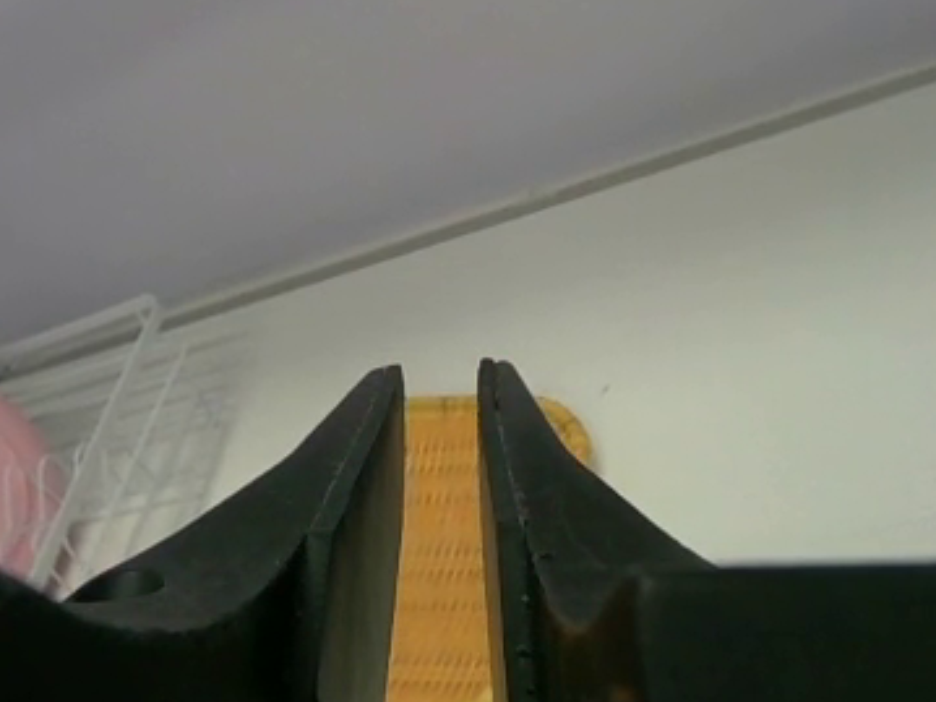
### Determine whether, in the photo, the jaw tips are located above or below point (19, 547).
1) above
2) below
1)

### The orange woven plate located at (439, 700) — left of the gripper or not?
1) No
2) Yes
2)

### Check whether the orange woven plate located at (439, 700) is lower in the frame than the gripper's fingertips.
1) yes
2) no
1)

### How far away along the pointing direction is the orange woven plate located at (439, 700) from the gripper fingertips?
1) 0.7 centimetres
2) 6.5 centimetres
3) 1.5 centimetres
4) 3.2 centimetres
2)

